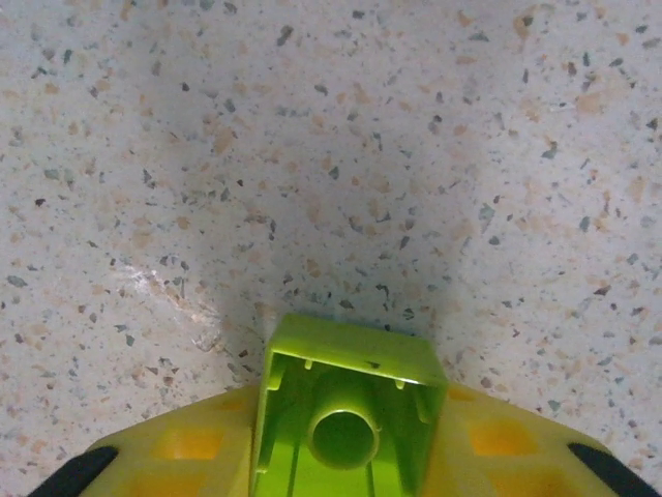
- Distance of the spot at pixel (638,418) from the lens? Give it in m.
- 0.092 metres
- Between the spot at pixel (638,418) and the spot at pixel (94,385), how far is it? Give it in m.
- 0.128 metres
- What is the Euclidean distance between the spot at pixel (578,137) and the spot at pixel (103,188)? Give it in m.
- 0.101 metres
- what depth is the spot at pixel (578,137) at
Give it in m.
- 0.082 metres
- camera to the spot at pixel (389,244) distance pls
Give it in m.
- 0.088 metres
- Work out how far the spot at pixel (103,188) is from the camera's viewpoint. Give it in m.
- 0.089 metres
